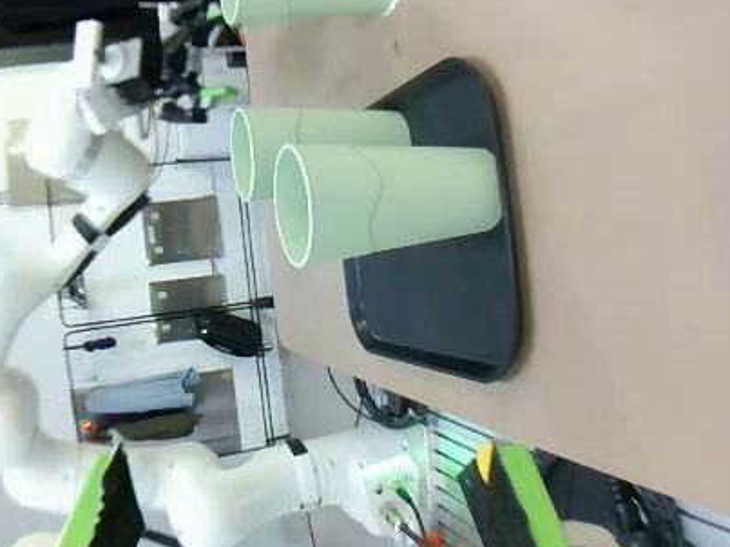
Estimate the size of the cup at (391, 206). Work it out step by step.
True size ≈ 17.1 cm
Edges: (276, 206), (500, 206)
Apparent size = 500 − 276 = 224 px
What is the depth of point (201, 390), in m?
4.386
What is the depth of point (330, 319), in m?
0.898
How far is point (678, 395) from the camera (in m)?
0.330
